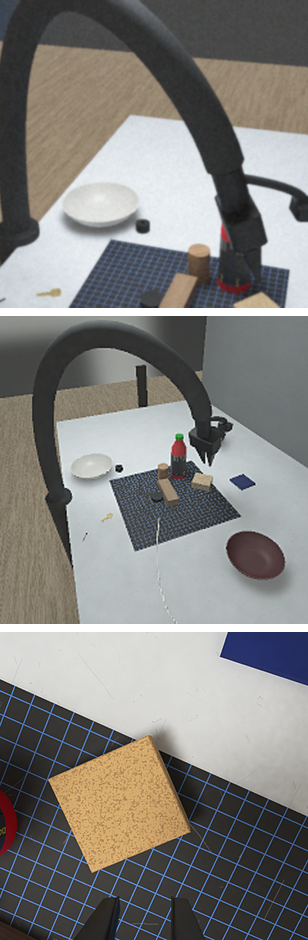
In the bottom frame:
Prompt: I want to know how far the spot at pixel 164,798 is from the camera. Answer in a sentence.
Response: The spot at pixel 164,798 lies at roughly 20.2 cm from the camera.

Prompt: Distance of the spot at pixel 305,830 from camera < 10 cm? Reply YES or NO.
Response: NO.

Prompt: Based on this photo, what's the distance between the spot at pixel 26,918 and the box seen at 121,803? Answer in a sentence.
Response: Measured point to point, the spot at pixel 26,918 and the box seen at 121,803 are 11.7 cm apart.

